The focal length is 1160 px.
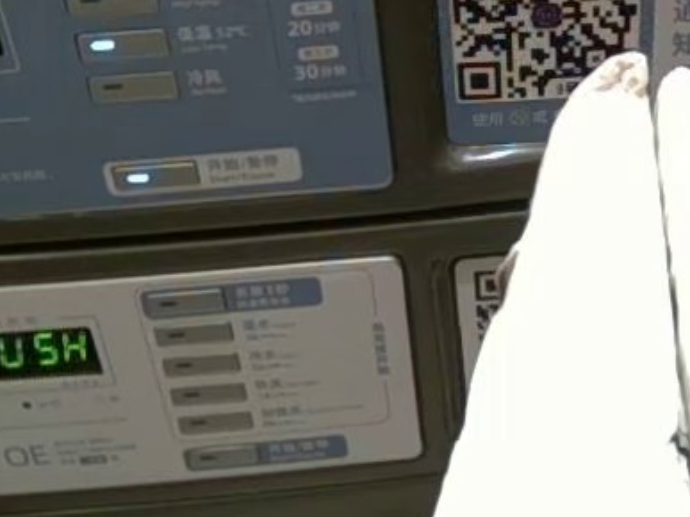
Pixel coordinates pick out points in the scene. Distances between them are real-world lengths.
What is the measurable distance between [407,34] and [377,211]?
2.70 inches

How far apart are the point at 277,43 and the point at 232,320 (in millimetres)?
116

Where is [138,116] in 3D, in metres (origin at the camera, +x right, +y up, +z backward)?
(-0.065, 0.047, -0.396)

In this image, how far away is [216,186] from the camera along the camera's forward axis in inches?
16.20

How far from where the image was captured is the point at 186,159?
1.328 ft

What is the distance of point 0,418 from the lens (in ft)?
1.597

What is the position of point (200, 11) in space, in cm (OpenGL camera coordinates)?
(-4.3, 7.7, -37.1)

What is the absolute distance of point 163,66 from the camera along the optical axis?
0.384 meters

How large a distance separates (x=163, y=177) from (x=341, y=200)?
60mm

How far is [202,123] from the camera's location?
0.396 metres

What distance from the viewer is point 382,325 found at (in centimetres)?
44.9

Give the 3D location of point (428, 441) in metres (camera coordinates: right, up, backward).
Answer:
(0.036, -0.075, -0.491)

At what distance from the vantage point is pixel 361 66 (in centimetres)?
38.1

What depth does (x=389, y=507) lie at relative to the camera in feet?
1.693

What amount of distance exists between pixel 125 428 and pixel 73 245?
87 millimetres

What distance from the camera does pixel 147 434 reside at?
0.485 m
